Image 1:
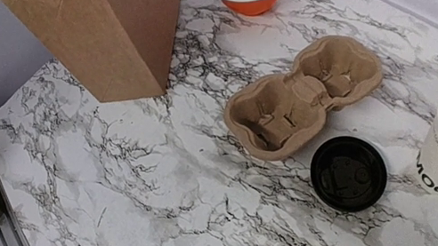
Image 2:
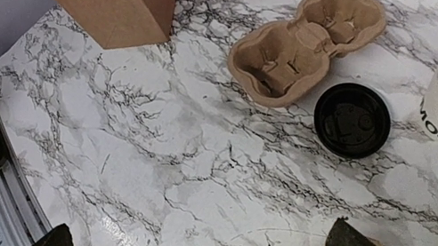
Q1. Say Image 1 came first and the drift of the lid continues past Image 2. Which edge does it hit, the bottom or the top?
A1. The top.

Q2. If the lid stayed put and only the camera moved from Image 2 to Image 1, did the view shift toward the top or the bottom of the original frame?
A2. The top.

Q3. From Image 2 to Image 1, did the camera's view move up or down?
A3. Up.

